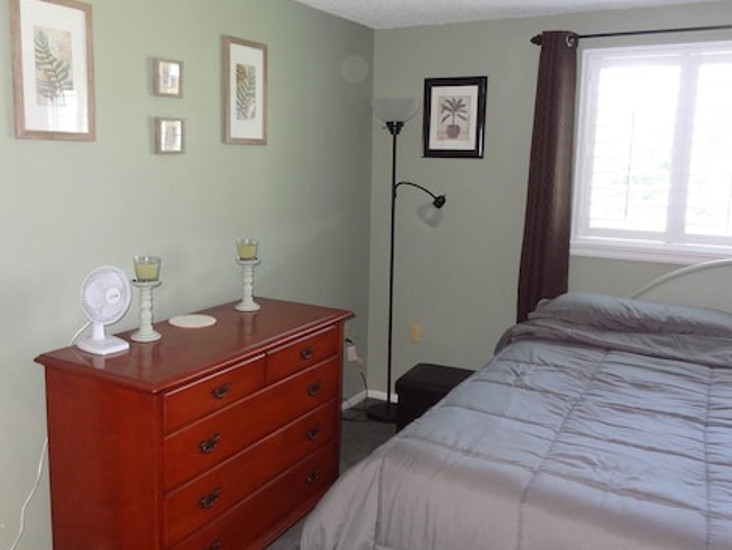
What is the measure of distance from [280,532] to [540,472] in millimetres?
1244

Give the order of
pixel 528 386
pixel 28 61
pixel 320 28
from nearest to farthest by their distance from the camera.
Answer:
pixel 28 61 < pixel 528 386 < pixel 320 28

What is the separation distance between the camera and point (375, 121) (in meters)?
4.45

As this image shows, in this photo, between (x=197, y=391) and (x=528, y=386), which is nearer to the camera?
(x=197, y=391)

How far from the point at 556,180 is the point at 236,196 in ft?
5.81

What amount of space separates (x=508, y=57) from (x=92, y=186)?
2558 mm

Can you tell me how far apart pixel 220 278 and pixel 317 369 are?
67 cm

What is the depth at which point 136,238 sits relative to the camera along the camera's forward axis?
2752 mm

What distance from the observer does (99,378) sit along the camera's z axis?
2.16m

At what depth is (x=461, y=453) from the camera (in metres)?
2.09

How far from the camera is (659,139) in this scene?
381 centimetres

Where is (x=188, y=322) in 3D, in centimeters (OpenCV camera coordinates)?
(-73, 19, 279)

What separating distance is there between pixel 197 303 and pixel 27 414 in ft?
2.97

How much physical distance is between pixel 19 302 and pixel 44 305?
0.10 m

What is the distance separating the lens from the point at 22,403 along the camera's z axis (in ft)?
7.74

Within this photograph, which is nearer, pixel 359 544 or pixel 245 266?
pixel 359 544

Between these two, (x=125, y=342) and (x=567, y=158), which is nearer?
(x=125, y=342)

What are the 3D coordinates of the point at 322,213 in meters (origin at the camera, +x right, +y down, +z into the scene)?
(-0.26, -0.36, 4.04)

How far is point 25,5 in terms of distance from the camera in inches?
86.8

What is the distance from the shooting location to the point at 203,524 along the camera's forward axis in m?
2.35

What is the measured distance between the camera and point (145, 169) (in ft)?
9.05

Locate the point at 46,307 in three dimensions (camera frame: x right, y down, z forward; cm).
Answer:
(-113, 11, 240)

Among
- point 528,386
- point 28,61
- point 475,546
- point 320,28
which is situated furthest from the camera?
point 320,28
